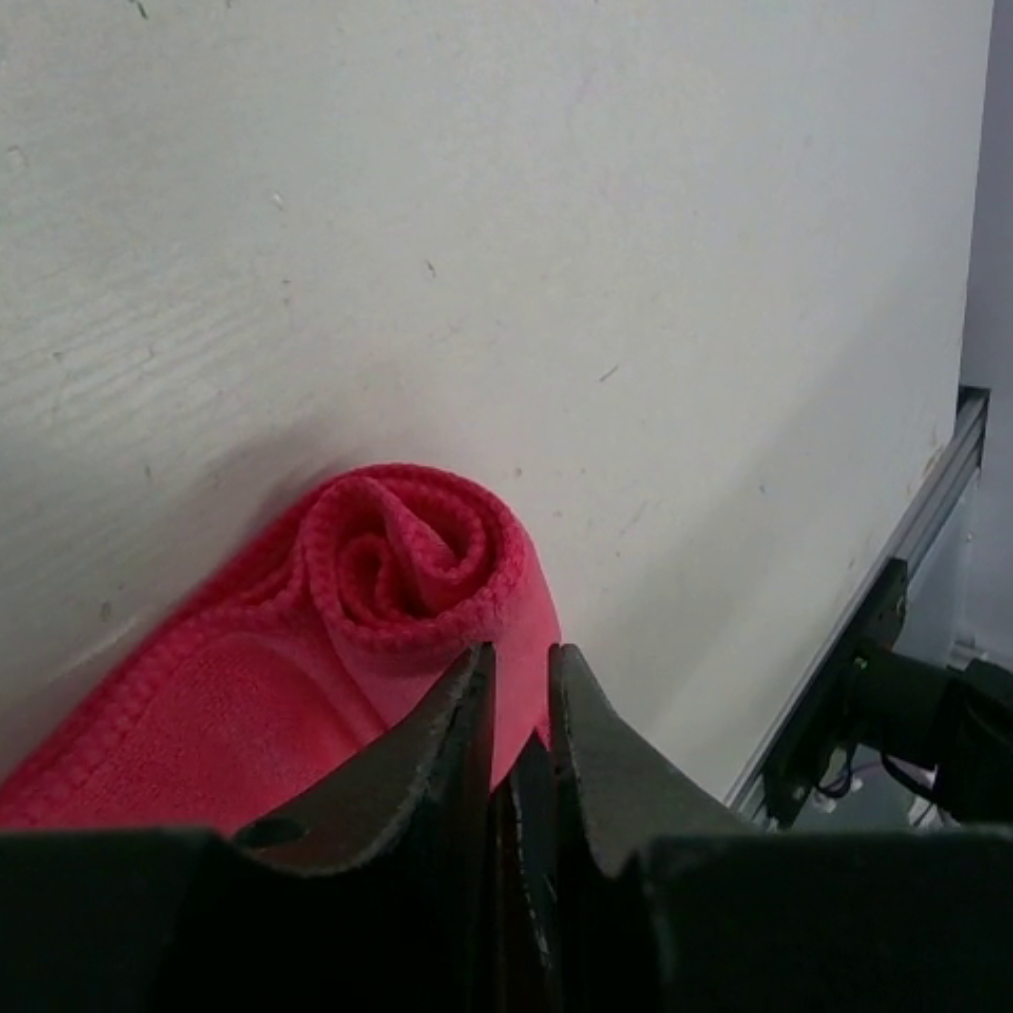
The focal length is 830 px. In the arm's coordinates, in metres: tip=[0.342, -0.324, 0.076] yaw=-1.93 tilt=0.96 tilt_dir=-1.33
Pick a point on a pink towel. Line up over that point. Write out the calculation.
Pink towel: at (309, 644)
Going straight down, the gripper lands at: (421, 604)
Offset right in the image ≈ -0.011 m
Offset up in the image ≈ -0.014 m
Image right, in the arm's axes = (cos(yaw), sin(yaw)) = (cos(-1.93), sin(-1.93)) = (-0.352, -0.936)
Image up, in the arm's axes = (-sin(yaw), cos(yaw)) = (0.936, -0.352)
Move = offset right × image right + offset up × image up = -0.011 × (-0.352, -0.936) + (-0.014) × (0.936, -0.352) = (-0.009, 0.015) m
Target = tip + move = (0.342, -0.324) + (-0.009, 0.015) = (0.333, -0.309) m
Length of the move = √((-0.009)² + 0.015²) = 0.017 m
Already lined up (within 0.02 m)? 0.017 < 0.02, so yes
